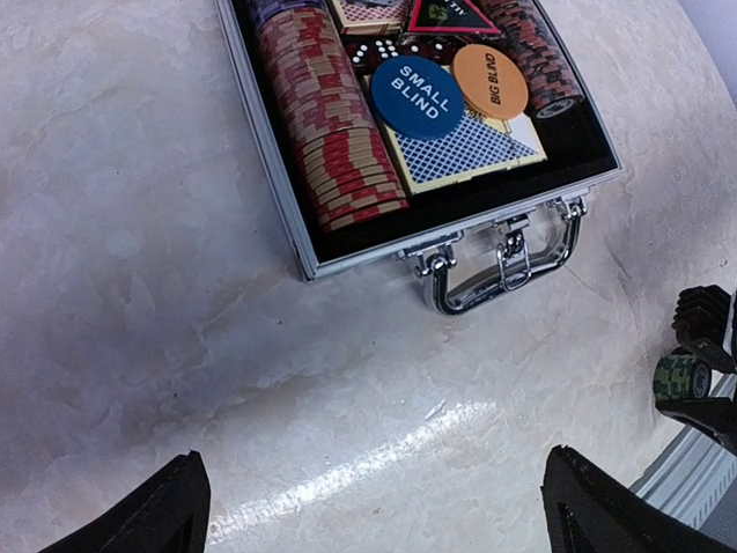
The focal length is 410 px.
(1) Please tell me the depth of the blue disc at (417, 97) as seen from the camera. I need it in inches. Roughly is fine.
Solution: The depth is 7 inches.
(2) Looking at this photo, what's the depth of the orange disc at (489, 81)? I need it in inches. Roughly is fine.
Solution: The camera is 8 inches from the orange disc at (489, 81).
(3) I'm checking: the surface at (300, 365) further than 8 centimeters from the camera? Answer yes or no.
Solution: yes
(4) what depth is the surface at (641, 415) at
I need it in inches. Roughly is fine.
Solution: It's 10 inches away.
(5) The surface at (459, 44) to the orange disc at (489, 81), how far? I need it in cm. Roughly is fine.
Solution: Around 3 centimeters.
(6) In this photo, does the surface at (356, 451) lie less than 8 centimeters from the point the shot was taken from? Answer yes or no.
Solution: no
